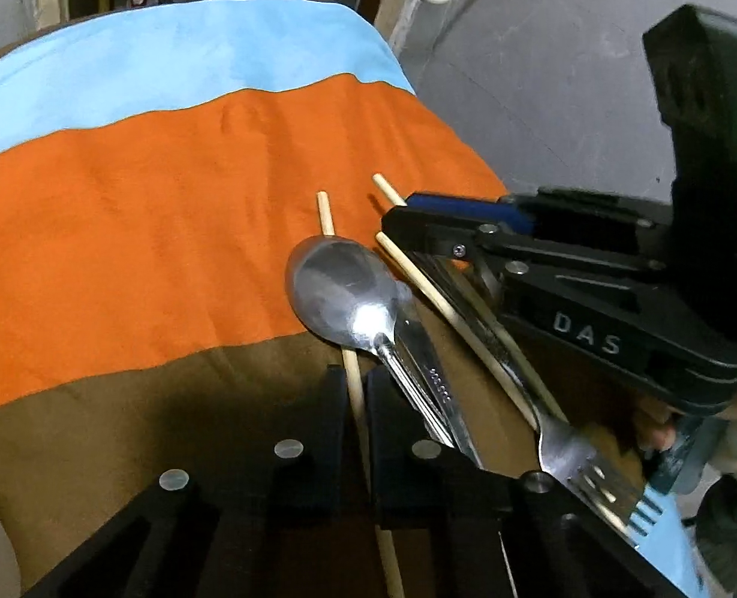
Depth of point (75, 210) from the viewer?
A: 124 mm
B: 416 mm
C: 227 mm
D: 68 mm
A
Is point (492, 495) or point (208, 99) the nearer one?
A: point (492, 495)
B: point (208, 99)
A
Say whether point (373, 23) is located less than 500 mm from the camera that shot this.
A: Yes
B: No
B
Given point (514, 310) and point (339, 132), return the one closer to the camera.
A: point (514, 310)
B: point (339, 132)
A
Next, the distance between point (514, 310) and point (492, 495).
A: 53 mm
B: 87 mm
A
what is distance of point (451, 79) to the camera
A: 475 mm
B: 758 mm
B
